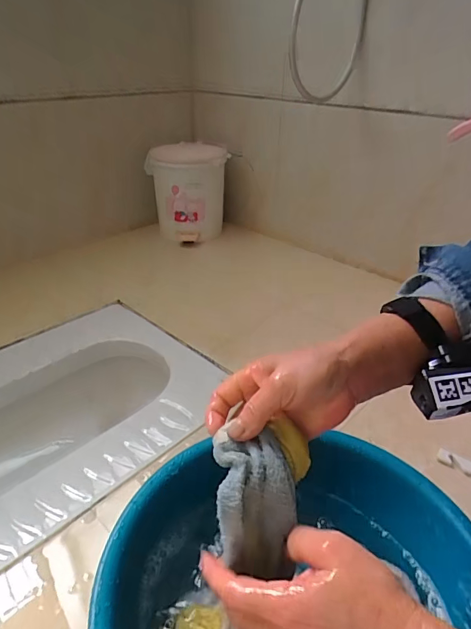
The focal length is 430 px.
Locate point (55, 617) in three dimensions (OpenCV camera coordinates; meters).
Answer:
(-0.190, 0.318, 0.447)

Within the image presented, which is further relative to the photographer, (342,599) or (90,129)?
(90,129)

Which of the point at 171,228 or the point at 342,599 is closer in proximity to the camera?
the point at 342,599

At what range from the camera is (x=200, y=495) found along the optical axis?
0.478m

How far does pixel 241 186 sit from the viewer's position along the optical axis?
1407 millimetres

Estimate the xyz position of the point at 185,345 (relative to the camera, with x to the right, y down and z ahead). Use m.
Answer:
(-0.105, 0.064, 0.890)

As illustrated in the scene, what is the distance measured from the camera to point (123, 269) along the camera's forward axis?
1147 millimetres

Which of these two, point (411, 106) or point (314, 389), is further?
point (411, 106)

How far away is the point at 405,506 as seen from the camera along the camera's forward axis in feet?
1.505

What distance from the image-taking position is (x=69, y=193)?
49.88 inches

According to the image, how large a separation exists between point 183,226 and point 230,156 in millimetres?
255

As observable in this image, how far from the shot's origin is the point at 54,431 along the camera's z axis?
2.741 feet

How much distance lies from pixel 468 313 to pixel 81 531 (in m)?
0.501

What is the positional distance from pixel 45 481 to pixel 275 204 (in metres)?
1.131

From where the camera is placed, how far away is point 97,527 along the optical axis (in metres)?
0.541

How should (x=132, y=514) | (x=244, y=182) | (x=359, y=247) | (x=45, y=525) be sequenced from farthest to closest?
(x=244, y=182) > (x=359, y=247) > (x=45, y=525) > (x=132, y=514)

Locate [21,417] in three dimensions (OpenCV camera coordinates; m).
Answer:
(-0.411, 0.198, 0.818)

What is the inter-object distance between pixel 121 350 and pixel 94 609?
58.3 centimetres

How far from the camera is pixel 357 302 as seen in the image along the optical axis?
1.022m

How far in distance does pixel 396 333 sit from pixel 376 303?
71.6cm

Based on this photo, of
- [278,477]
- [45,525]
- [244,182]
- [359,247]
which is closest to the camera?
[278,477]

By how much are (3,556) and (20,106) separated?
1.008 m

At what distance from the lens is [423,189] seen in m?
1.084
